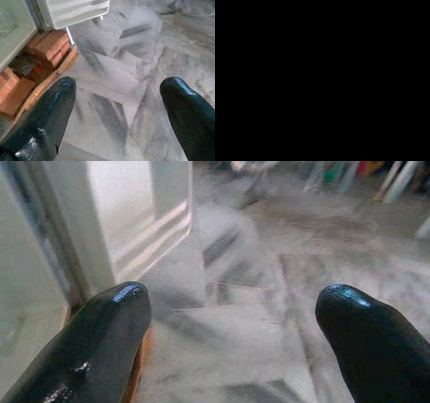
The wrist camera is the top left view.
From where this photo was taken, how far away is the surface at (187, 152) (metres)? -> 0.072 metres
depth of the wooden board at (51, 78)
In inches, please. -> 32.8 inches
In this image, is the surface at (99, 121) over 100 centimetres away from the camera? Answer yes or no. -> No
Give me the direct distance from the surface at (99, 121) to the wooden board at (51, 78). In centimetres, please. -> 38.7 centimetres
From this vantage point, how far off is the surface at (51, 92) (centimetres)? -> 7.3 centimetres
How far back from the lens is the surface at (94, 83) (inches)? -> 35.6 inches
